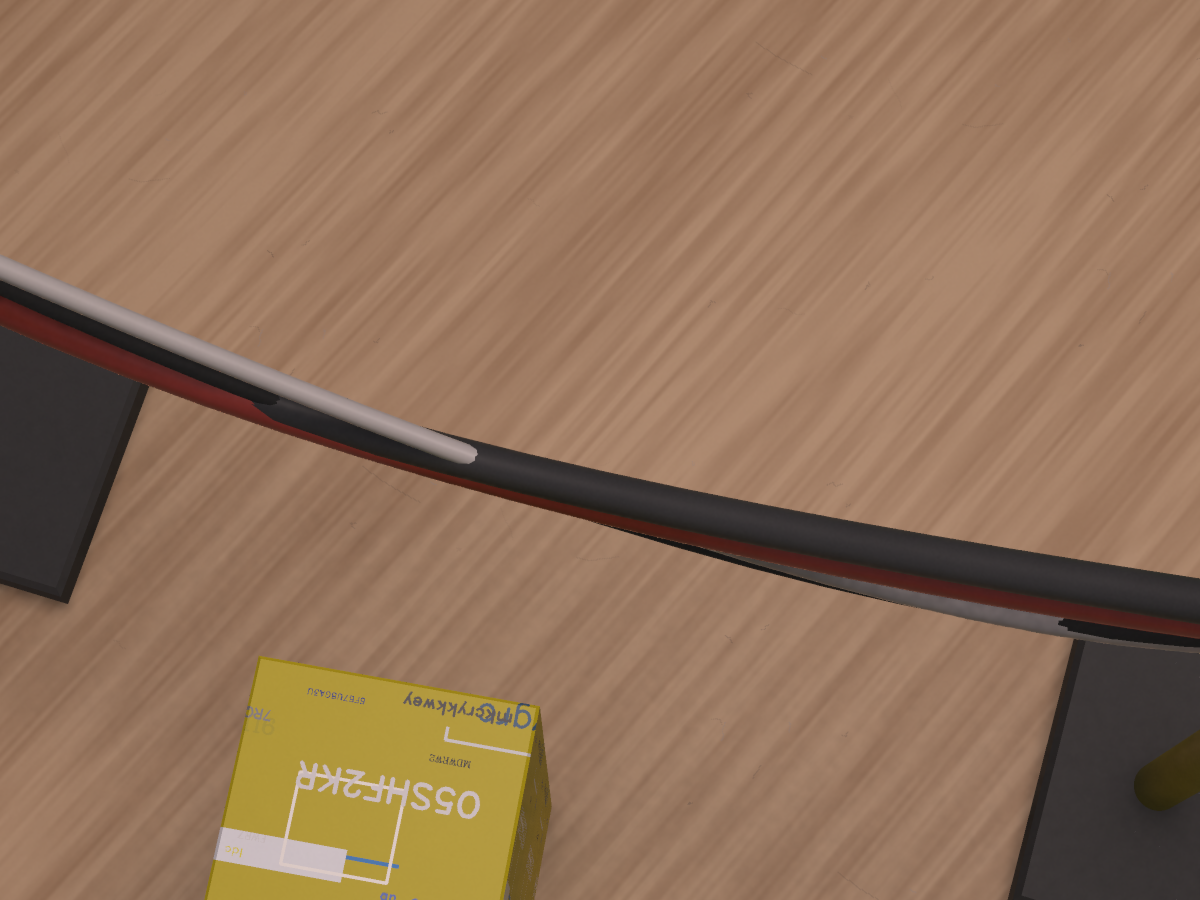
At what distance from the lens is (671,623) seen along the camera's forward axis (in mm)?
772

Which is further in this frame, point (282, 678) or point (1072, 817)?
point (1072, 817)

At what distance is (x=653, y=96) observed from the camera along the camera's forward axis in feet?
2.699

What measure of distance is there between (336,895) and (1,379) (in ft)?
0.927

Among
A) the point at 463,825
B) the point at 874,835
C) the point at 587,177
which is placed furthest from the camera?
the point at 587,177

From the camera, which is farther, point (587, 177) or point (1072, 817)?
point (587, 177)

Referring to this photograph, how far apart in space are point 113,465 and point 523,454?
21.7cm

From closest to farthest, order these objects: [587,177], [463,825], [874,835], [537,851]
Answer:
1. [463,825]
2. [537,851]
3. [874,835]
4. [587,177]

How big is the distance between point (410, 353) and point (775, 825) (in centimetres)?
19.6

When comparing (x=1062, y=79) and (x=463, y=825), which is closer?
(x=463, y=825)

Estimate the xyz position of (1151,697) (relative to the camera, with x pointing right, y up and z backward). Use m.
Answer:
(0.173, -0.078, -0.751)

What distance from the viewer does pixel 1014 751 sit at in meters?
0.761

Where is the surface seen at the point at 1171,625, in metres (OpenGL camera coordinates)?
(0.131, -0.040, -0.546)

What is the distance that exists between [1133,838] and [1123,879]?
0.013 meters

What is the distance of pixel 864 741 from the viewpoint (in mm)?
762

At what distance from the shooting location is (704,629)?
77.1cm

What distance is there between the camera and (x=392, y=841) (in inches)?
22.34

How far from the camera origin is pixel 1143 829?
739mm

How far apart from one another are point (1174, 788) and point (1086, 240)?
0.200m

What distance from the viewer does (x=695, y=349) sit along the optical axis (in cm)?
79.8

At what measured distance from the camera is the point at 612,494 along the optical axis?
59.9 cm

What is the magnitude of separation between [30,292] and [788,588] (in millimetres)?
292

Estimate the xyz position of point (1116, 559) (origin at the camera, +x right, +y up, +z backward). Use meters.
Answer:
(0.168, -0.036, -0.778)
